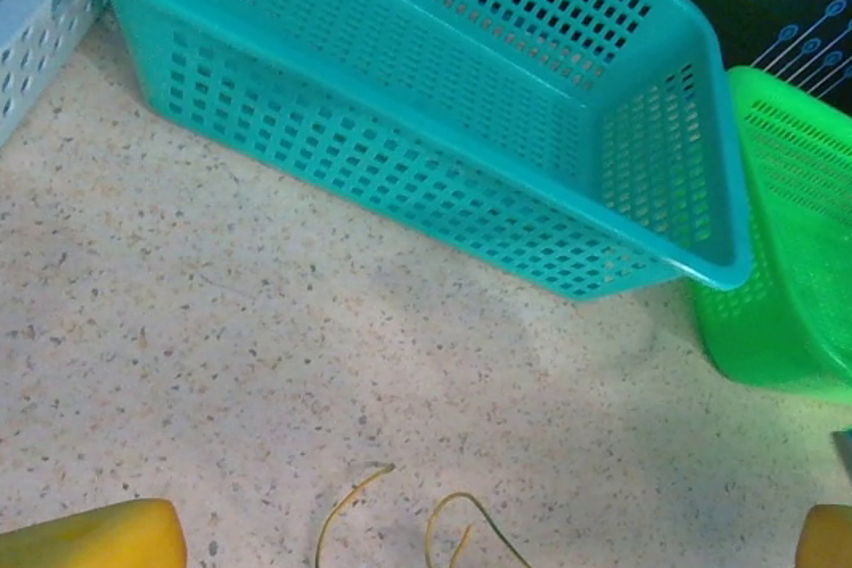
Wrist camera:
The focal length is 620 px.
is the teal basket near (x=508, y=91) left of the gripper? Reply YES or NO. NO
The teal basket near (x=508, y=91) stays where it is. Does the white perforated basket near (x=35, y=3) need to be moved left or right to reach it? right
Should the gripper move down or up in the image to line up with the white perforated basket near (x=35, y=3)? up
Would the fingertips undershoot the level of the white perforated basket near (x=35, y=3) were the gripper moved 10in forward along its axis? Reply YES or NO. NO
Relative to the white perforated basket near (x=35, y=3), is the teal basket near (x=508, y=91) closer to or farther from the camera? farther
